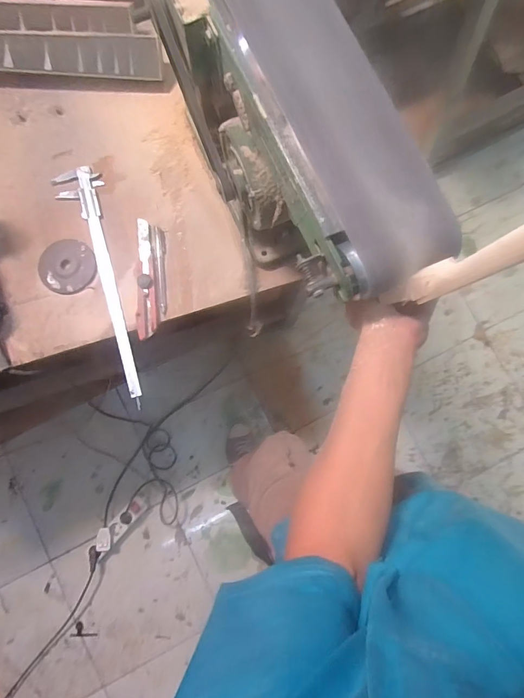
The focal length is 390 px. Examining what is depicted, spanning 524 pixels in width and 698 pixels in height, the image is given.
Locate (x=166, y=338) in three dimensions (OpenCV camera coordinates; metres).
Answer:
(-0.311, -0.035, 1.288)

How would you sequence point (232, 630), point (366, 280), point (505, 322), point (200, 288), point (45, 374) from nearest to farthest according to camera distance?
point (232, 630)
point (366, 280)
point (200, 288)
point (45, 374)
point (505, 322)

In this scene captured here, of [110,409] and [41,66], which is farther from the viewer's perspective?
[110,409]

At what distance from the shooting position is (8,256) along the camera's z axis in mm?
631

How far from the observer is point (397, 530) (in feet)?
1.30

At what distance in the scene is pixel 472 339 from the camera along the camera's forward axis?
1.33 meters

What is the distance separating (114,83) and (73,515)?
1.21 metres

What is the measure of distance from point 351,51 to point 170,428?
110.9cm

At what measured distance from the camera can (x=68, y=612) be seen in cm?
117.0

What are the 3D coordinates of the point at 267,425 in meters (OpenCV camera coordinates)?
(0.017, 0.252, 1.304)

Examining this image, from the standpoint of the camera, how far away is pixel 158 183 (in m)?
0.65

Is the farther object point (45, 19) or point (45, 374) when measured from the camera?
point (45, 374)

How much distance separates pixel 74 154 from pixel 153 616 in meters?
1.26

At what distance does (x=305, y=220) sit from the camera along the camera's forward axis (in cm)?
39.5

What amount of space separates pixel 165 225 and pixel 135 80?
0.814 ft

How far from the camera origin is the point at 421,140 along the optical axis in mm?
1330

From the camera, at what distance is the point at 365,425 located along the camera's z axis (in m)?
0.38

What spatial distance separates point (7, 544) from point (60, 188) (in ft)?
3.78

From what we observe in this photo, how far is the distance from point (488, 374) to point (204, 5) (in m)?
1.31

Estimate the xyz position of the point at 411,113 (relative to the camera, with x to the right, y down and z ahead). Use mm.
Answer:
(514, -808, 1351)

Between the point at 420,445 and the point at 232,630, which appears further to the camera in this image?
the point at 420,445

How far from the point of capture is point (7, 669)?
1156mm

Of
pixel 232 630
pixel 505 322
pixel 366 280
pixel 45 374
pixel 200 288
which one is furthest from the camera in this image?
pixel 505 322
